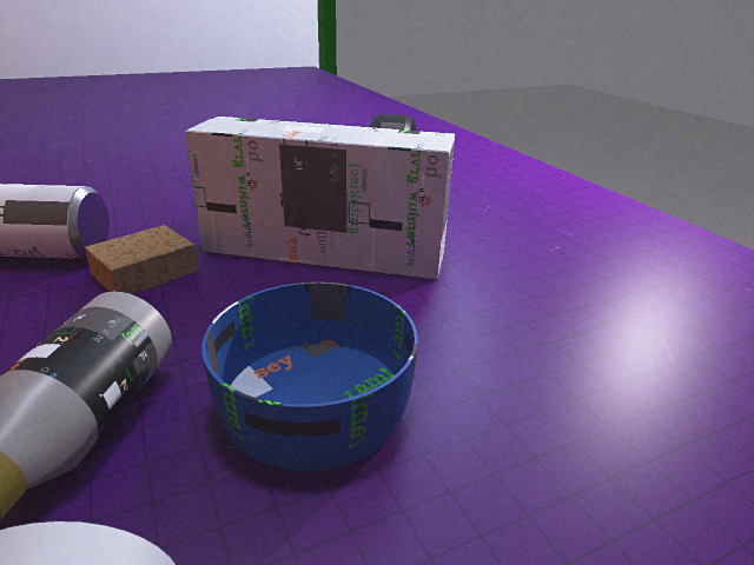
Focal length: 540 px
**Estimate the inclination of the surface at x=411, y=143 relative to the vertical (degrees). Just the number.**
89

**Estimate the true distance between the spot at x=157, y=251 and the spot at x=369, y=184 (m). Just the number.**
0.152

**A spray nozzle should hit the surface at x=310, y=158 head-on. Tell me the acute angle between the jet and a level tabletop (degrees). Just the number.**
0

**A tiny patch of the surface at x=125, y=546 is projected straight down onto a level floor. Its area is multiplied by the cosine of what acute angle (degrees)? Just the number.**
45

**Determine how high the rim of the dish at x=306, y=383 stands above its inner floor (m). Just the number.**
0.038

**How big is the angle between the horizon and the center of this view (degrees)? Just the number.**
29

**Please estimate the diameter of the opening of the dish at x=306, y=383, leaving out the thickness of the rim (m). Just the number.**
0.097

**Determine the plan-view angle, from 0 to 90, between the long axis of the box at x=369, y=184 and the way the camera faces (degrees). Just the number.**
79

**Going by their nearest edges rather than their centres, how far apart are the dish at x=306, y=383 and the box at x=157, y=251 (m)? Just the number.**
0.114

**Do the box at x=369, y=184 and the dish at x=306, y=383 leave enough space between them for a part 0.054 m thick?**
yes

